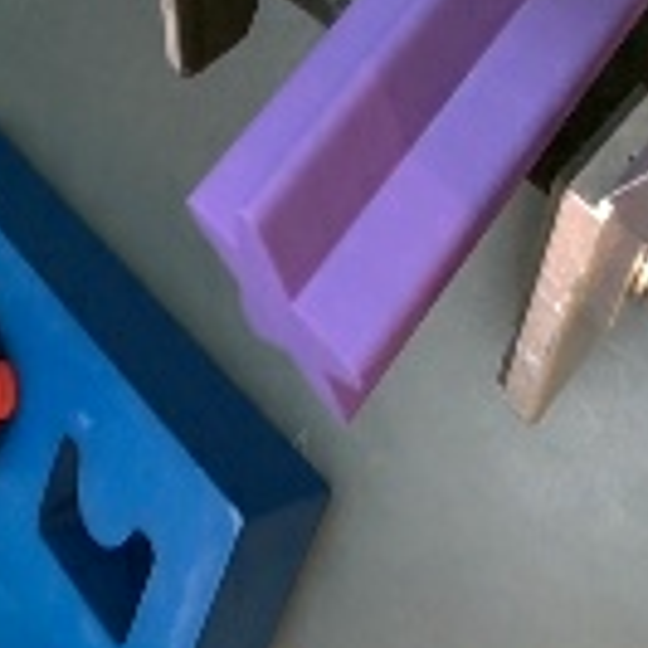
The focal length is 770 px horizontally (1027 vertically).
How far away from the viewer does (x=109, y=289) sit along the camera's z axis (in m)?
0.286

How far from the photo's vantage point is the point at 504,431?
0.227 meters

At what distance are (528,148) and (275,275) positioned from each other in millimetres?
48

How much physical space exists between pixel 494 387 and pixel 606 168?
5.00 inches

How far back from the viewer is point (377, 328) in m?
0.124

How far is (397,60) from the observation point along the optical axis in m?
0.127

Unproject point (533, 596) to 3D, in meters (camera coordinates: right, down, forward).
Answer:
(0.061, 0.060, 0.222)

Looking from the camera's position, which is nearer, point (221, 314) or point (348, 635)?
point (348, 635)

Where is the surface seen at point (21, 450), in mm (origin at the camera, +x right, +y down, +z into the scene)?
(-107, 34, 267)

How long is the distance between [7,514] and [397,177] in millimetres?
201

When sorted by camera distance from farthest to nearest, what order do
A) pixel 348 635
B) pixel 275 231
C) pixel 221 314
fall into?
pixel 221 314 > pixel 348 635 > pixel 275 231

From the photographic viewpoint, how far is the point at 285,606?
0.879 ft

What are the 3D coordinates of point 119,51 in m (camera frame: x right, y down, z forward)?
(-0.084, -0.084, 0.312)

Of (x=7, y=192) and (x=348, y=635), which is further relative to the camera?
(x=7, y=192)

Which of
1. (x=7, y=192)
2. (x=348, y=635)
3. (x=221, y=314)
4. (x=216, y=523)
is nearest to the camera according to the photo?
(x=216, y=523)

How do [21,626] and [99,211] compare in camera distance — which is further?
[99,211]

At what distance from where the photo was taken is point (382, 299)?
0.126m

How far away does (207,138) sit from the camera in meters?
0.288

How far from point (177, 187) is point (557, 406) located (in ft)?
0.512

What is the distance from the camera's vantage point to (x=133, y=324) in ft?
0.900

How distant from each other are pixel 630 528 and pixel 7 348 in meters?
0.210

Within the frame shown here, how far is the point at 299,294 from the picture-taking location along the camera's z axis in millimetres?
127

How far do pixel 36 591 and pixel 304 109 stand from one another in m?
0.185
